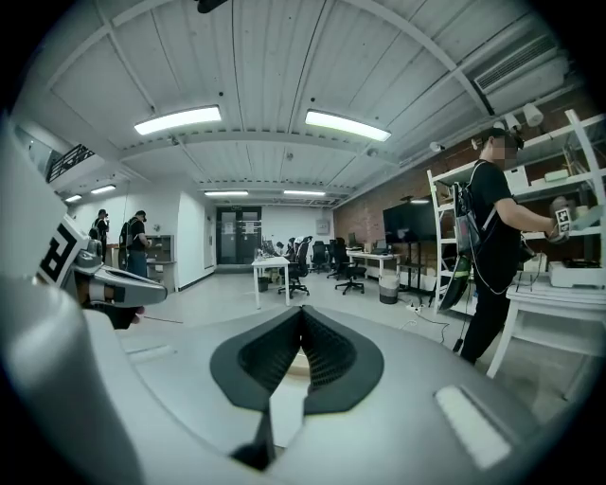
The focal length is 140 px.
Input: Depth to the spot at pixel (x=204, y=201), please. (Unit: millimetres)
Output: I'd say 3949 millimetres.
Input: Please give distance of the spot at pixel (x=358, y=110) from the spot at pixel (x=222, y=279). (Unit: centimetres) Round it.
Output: approx 498 centimetres
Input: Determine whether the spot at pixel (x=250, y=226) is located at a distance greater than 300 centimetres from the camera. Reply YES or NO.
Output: YES
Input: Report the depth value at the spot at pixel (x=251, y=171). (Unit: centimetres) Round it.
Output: The depth is 324 centimetres.
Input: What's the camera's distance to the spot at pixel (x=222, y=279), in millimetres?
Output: I'd estimate 3869 millimetres.
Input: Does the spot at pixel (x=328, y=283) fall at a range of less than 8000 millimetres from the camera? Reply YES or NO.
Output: YES
